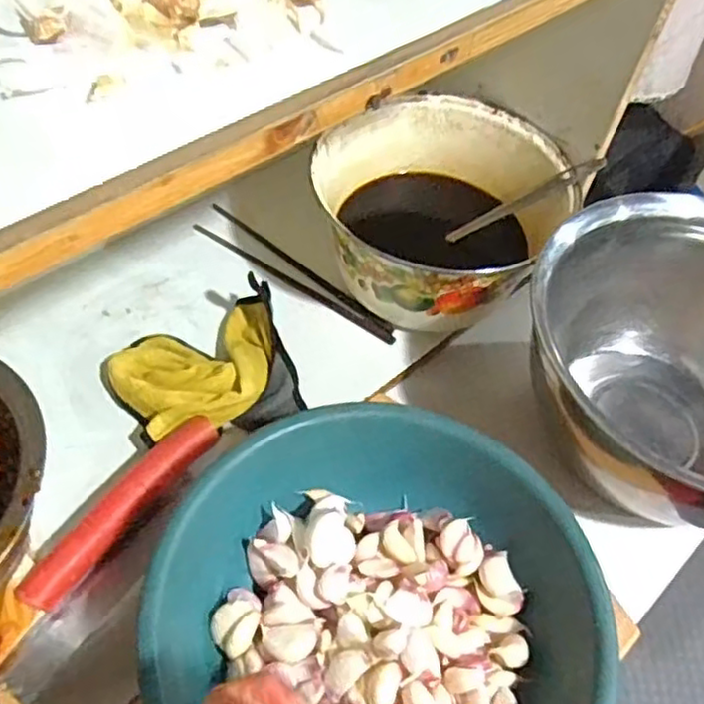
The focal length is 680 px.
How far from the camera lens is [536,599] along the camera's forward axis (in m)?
0.466

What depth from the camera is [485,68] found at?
25.98 inches

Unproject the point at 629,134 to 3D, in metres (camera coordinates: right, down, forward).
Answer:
(0.647, -0.506, 1.586)

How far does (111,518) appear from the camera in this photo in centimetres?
49.6

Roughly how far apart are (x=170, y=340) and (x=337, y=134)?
24.9 centimetres

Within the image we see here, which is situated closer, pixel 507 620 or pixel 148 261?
pixel 507 620

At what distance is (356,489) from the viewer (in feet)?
1.745

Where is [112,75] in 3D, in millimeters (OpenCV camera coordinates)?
(-101, -117, 287)

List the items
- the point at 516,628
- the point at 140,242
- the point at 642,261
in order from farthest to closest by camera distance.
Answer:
the point at 140,242 → the point at 642,261 → the point at 516,628

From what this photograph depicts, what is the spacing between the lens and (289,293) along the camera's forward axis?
0.671m

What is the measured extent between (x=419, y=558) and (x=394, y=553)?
18 millimetres

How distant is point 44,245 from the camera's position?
25.6 centimetres

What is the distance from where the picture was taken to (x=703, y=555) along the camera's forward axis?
5.048ft

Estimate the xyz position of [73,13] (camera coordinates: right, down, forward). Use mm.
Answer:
(-119, -145, 291)

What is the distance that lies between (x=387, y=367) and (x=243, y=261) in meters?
0.188

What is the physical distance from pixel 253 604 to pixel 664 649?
50.74 inches

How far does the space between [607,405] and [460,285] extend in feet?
0.674

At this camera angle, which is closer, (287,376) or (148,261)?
(287,376)

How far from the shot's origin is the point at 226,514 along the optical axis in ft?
1.540

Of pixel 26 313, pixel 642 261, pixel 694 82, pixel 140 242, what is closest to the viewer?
pixel 642 261

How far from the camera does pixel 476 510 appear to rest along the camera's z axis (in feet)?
1.654

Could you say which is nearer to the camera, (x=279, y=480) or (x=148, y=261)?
(x=279, y=480)

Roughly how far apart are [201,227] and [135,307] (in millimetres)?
121
